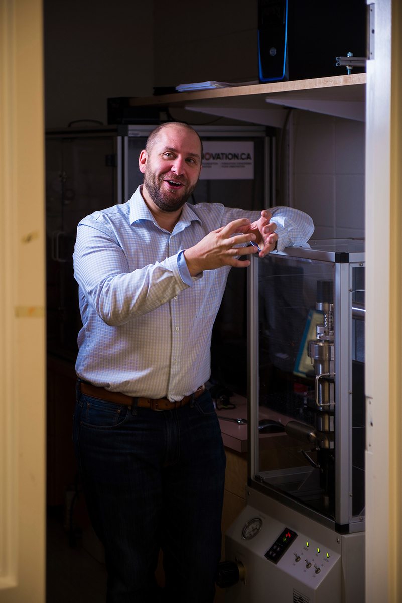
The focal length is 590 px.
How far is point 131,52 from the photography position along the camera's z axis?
351cm

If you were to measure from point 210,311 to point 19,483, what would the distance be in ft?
3.39

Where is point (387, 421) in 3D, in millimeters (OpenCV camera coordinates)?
(275, 178, 880)

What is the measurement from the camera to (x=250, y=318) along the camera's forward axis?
176cm

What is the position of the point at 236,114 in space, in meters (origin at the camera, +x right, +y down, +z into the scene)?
(0.14, -0.76, 2.41)

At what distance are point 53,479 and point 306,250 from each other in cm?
206

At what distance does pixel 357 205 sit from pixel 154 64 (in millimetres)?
1928

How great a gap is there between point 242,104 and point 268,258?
78cm

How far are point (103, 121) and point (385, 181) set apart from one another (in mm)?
2878

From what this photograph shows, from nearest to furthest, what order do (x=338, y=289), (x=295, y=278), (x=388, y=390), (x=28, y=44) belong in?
(x=28, y=44)
(x=388, y=390)
(x=338, y=289)
(x=295, y=278)

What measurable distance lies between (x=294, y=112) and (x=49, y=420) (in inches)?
72.2

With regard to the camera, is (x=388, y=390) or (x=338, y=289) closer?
(x=388, y=390)

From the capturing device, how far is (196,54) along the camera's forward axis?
10.3 ft

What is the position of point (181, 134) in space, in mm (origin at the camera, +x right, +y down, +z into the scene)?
(-55, -470, 1681)

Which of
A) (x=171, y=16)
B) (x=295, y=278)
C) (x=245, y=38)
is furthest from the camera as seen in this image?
(x=171, y=16)

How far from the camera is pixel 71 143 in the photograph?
274 cm

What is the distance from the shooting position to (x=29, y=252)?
71 centimetres

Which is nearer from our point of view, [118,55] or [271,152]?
[271,152]

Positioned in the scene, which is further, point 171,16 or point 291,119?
point 171,16

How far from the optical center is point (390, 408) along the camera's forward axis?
2.88 ft

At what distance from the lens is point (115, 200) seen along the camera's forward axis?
95.6 inches

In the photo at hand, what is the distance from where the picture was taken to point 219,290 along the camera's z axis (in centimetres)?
174

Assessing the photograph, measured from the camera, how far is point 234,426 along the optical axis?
200 cm
